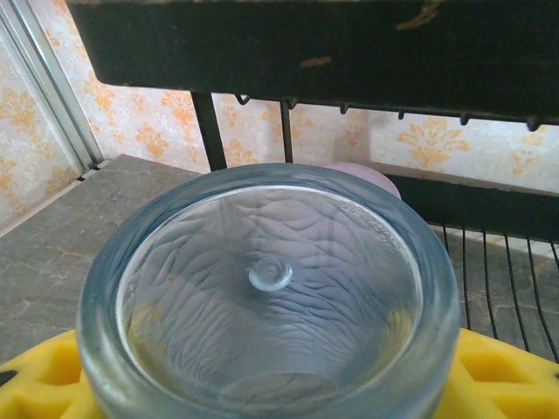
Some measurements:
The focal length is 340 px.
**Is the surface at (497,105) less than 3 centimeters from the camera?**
Nope

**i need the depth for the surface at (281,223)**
Approximately 8.5 centimeters

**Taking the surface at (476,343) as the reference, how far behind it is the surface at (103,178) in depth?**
Approximately 41.1 centimeters

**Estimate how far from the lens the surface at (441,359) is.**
Approximately 5.6 centimeters

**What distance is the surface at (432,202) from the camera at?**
Approximately 31.0 centimeters

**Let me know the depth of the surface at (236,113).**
Approximately 37.9 centimeters

